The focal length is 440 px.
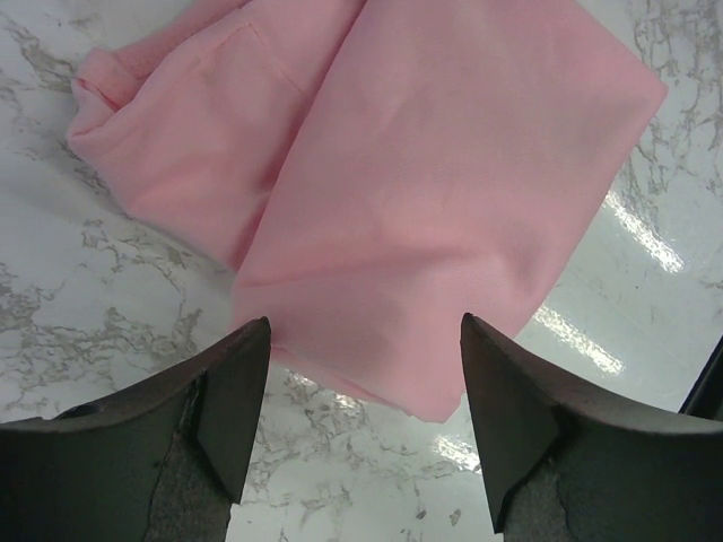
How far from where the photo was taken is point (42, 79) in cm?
16.7

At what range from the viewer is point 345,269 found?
173mm

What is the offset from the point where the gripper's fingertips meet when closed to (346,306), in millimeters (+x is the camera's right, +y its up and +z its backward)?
(-7, 6, -20)

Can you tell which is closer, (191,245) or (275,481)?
(191,245)

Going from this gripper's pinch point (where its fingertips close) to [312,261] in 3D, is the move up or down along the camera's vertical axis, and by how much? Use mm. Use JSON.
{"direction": "up", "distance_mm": 23}

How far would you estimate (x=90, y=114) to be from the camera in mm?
142

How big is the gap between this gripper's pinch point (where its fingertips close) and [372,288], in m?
0.03

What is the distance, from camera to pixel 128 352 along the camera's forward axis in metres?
0.19

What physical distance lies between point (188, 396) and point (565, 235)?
0.562ft

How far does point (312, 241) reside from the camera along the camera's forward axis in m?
0.17

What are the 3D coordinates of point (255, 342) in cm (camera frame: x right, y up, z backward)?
(-3.3, -2.1, -13.2)

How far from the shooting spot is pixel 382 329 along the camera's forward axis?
173 millimetres

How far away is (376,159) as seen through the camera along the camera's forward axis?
17.5 centimetres

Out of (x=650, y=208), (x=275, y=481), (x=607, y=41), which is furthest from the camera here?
(x=650, y=208)

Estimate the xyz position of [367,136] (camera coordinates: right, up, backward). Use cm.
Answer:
(0.0, 5.4, -17.5)

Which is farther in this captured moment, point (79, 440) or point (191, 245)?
point (191, 245)

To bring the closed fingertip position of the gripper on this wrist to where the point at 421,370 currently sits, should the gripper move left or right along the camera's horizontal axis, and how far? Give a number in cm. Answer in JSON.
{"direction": "right", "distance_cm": 2.4}

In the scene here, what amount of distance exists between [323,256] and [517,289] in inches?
3.54

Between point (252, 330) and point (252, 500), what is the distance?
0.14 meters

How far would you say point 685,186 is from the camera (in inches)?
11.67

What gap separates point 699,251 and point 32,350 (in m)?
0.40

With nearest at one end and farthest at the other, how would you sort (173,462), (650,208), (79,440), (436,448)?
1. (79,440)
2. (173,462)
3. (436,448)
4. (650,208)

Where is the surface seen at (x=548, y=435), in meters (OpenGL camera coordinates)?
(0.032, -0.029, -0.078)

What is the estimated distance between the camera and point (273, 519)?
0.23 metres

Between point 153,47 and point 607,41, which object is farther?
point 607,41

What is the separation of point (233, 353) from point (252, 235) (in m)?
0.08
